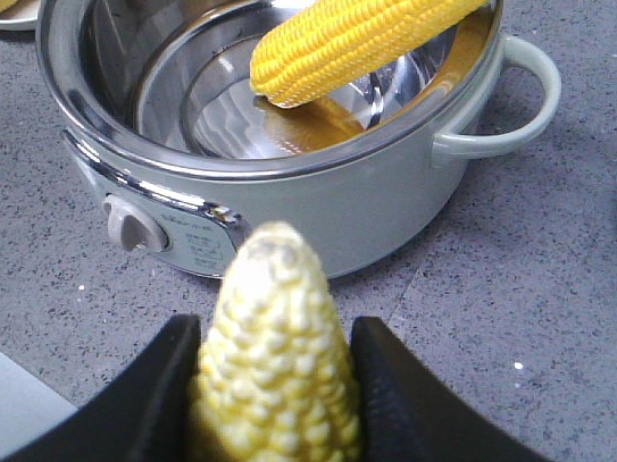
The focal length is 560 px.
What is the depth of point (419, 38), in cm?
27.5
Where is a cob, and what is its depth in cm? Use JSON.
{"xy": [395, 5], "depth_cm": 26.4}
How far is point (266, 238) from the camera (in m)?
0.089
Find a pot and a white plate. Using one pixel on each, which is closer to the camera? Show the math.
Pot: at (189, 161), depth ≈ 24.6 cm
White plate: at (19, 18), depth ≈ 50.0 cm
Comparison: 24.6 < 50.0
Answer: pot
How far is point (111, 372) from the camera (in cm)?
33.8
